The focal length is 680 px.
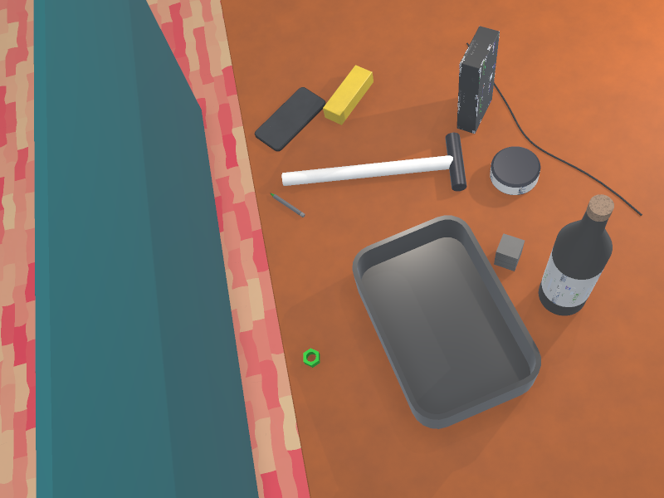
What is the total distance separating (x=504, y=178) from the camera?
1188mm

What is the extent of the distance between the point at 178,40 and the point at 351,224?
5.352 feet

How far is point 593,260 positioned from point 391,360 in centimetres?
33.2

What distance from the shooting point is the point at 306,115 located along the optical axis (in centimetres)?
133.9

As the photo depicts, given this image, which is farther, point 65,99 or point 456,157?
point 456,157

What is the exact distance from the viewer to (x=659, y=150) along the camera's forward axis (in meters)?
1.208

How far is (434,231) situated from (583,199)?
271 mm

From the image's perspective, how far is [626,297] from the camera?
1102 mm

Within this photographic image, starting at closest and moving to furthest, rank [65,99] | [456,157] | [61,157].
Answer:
[61,157], [65,99], [456,157]

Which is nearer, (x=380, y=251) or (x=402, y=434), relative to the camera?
(x=402, y=434)

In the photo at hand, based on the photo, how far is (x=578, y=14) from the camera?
1364 mm

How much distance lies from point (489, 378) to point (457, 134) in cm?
45.1

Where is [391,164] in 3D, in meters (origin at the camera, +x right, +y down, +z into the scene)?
(0.108, -0.154, 1.243)

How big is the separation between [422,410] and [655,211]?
54.0 centimetres

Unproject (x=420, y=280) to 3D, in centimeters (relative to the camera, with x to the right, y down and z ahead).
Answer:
(15.1, 5.5, 116.1)

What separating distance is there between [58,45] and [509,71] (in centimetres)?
82.9

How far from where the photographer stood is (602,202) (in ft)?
2.794

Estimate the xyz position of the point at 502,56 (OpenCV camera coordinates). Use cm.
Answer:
(33.7, -38.0, 134.4)

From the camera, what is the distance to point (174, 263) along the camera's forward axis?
1548 mm

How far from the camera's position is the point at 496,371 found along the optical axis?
1077 millimetres

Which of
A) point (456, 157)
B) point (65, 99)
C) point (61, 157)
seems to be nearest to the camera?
point (61, 157)

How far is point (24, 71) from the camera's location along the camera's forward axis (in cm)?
259.1
